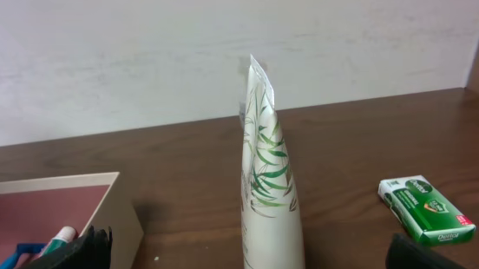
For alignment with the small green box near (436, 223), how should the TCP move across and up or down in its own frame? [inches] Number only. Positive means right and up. 7.3, -4.2
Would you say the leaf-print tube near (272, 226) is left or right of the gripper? right
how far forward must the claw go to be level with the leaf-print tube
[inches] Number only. 2.7
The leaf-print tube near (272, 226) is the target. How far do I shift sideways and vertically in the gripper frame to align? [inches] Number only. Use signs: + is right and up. 0.6, -1.7
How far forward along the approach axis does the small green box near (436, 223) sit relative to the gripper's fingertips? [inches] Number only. 5.9
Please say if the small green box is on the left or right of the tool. right
